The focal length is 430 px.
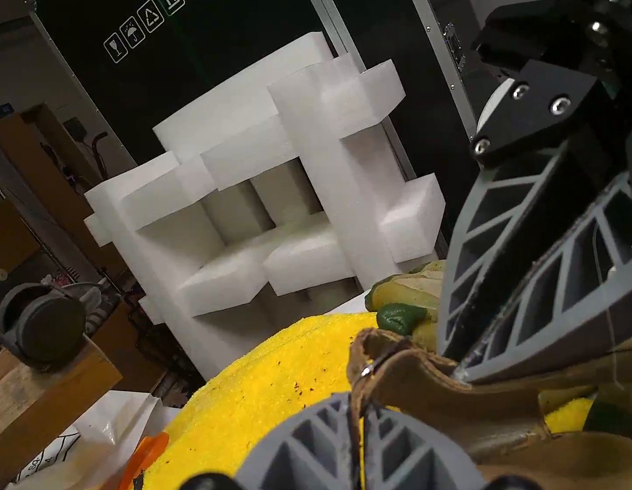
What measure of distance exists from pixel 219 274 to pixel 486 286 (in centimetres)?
99.5

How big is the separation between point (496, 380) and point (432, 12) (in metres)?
1.013

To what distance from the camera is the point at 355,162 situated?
2.600ft

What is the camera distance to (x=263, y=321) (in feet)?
4.131

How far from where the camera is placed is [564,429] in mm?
174

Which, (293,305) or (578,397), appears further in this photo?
(293,305)

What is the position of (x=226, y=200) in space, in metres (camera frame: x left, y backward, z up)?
(0.256, -1.237, 0.130)

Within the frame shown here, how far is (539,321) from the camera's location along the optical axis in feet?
0.361

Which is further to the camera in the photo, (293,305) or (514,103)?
(293,305)

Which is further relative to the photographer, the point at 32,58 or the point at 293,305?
the point at 32,58

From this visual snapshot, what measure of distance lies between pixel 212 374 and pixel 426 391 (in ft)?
3.833

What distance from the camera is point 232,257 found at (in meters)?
1.161

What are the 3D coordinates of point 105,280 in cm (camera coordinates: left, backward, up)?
(91.5, -185.8, -14.2)

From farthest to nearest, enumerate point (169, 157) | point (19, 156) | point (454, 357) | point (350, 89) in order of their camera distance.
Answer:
point (19, 156)
point (169, 157)
point (350, 89)
point (454, 357)

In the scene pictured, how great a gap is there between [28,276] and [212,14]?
164.4 cm

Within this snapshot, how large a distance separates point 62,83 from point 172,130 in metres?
2.417

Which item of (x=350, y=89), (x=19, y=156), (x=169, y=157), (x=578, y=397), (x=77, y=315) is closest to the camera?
(x=578, y=397)

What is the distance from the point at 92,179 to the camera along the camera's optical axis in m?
2.858

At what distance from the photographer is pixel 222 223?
1.275m

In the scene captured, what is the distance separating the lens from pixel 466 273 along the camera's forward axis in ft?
0.428

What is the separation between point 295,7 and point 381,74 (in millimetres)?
317

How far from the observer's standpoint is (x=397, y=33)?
0.981 m

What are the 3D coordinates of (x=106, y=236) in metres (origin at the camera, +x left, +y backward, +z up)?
(0.551, -1.130, 0.027)
